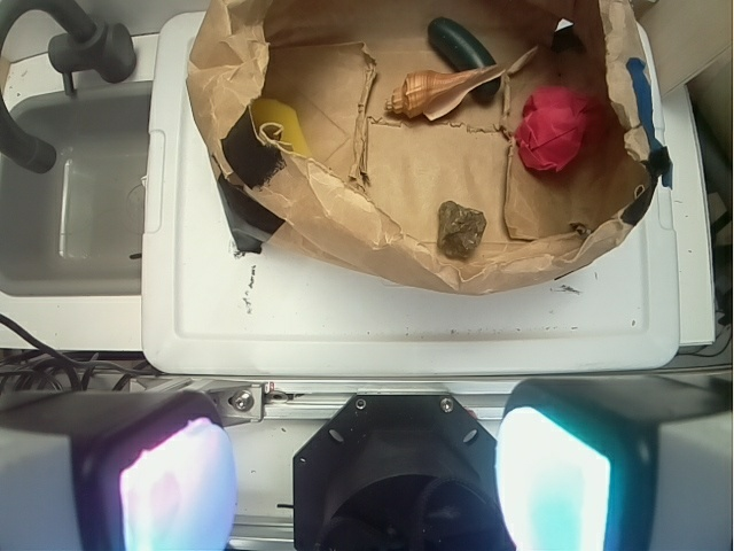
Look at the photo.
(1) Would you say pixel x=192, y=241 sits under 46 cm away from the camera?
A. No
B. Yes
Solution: B
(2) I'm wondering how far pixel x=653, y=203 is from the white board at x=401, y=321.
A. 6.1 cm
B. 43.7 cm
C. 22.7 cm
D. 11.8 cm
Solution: C
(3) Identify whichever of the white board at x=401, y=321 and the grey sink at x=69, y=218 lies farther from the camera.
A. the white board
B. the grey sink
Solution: B
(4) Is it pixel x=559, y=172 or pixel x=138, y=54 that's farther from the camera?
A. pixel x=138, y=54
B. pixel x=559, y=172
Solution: A
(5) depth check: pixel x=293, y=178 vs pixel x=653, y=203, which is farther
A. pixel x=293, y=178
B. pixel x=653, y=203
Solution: B
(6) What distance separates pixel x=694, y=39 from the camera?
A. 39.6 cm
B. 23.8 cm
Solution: B
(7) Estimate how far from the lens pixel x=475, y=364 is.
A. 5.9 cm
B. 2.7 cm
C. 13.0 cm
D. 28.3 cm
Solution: D
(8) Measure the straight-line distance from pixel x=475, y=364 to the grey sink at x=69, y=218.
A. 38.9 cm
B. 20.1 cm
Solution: A
